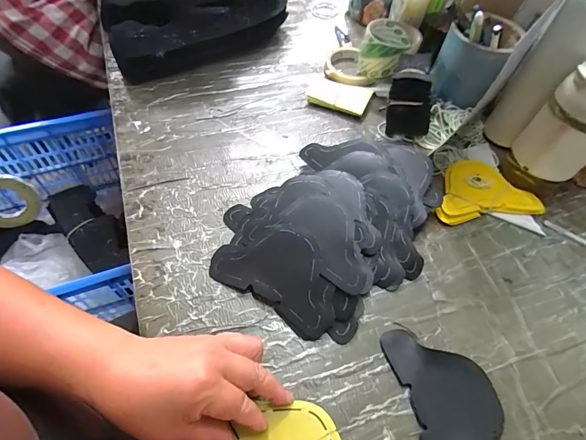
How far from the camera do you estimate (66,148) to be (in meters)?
0.769

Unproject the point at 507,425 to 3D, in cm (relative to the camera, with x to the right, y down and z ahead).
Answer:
(19.4, 18.5, 31.3)

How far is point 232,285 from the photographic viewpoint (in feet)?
1.196

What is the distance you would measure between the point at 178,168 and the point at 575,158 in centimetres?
49.0

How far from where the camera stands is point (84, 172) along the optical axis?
0.832 metres

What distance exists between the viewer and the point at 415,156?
0.453 metres

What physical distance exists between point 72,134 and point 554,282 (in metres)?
0.887

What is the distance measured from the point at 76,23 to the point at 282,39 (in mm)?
463

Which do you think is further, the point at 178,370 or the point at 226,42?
the point at 226,42

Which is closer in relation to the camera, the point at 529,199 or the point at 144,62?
the point at 529,199

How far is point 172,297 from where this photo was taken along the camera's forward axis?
13.90 inches

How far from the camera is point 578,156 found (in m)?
0.413

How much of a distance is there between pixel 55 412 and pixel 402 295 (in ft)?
1.085

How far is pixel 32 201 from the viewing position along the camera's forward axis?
31.59 inches

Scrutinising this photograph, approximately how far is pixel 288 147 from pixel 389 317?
263 mm

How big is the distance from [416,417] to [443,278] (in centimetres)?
15.0

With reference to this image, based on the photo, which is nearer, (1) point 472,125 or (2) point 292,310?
(2) point 292,310

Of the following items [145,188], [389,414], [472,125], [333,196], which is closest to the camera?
[389,414]

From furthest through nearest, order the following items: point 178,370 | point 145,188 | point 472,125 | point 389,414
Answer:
point 472,125, point 145,188, point 389,414, point 178,370

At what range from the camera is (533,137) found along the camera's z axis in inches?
17.06

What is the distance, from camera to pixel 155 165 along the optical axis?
1.482 ft

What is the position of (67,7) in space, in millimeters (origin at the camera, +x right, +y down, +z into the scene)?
(-470, -444, 725)

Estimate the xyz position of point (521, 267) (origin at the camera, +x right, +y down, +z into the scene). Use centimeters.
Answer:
(26.8, 5.5, 40.6)
